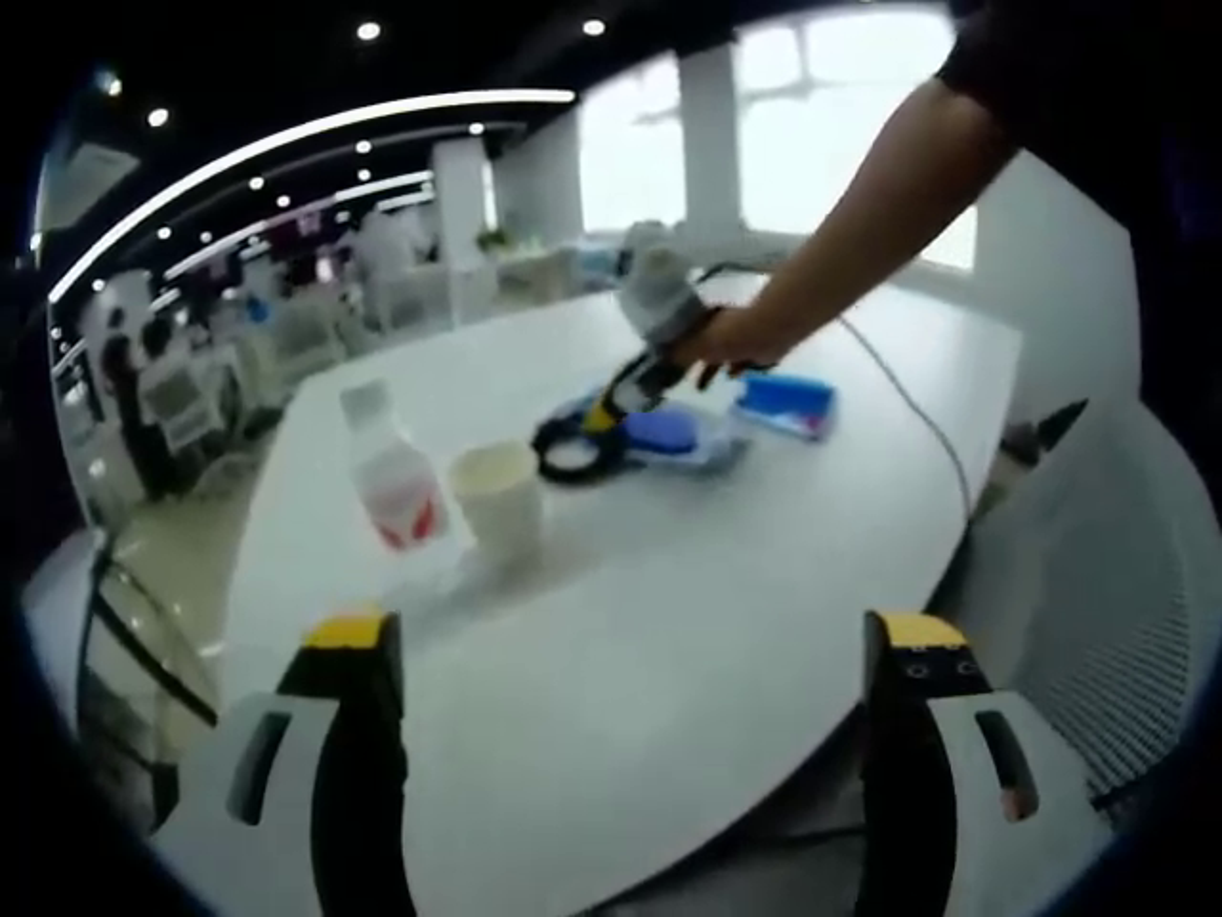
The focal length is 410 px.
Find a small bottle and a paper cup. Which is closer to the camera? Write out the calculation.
Small bottle: at (392, 472), depth ≈ 22.6 cm
Paper cup: at (493, 478), depth ≈ 29.6 cm
Comparison: 22.6 < 29.6
Closer: small bottle
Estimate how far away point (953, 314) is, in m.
1.154
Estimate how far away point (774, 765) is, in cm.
16.5
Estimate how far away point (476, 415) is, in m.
0.553
